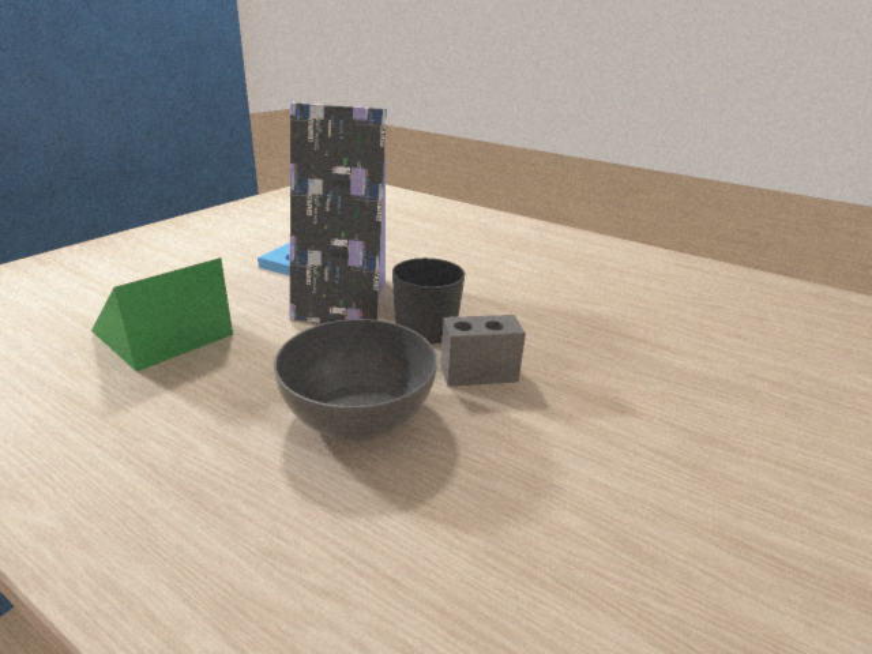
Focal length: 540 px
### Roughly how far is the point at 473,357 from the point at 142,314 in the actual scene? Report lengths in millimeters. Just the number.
266

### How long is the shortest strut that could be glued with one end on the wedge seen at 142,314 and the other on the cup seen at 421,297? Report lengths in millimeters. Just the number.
147

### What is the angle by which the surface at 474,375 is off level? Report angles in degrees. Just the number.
90

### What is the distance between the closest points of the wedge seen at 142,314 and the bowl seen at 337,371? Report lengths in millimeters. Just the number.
110

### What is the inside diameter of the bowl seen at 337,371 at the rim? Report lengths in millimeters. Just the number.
112

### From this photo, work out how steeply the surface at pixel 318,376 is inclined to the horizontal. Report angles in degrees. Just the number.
52

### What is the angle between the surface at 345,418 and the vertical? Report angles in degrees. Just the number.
8

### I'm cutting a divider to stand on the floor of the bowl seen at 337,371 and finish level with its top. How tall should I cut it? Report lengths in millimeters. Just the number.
48

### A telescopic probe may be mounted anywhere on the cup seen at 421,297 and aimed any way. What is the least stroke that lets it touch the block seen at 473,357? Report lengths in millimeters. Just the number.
32

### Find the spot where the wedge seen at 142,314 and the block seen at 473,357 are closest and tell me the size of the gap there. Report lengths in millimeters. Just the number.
196

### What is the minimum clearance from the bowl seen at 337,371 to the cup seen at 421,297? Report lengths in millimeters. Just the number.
52

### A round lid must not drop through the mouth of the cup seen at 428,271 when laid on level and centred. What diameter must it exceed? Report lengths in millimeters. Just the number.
63

